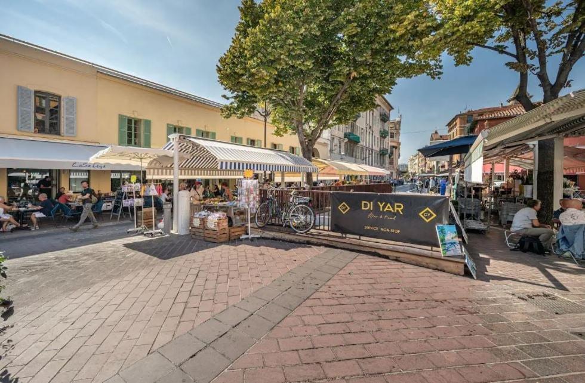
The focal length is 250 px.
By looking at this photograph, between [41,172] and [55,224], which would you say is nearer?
[55,224]

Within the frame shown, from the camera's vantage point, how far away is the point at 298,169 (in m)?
11.3

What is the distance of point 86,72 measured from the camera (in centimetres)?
1247

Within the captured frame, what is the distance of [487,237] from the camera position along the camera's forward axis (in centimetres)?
740

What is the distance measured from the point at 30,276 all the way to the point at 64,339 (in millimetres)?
2667

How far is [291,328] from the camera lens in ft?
9.39

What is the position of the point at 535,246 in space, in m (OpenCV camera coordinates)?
(5.49, 1.25, 5.71)

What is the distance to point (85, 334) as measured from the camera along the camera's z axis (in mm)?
2711

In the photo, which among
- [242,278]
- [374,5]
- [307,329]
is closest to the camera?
[307,329]

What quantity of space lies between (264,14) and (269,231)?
889 centimetres

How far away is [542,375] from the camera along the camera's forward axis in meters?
2.16

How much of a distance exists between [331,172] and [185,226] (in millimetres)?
10894

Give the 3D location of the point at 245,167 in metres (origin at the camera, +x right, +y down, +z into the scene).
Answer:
(-1.55, -0.80, 8.39)

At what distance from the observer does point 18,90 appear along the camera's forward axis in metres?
10.5

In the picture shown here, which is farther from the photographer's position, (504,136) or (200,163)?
(200,163)

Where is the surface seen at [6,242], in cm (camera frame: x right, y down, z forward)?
(-758, 135, 672)

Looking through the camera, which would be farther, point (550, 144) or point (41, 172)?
point (41, 172)

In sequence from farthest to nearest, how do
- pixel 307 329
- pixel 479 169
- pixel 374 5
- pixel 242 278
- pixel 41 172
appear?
1. pixel 41 172
2. pixel 374 5
3. pixel 479 169
4. pixel 242 278
5. pixel 307 329

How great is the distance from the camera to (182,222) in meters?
7.73

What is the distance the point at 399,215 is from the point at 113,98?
15.3m

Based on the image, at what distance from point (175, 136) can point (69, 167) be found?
5.85 m

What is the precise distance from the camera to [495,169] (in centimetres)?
2075

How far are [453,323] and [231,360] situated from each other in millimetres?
2546
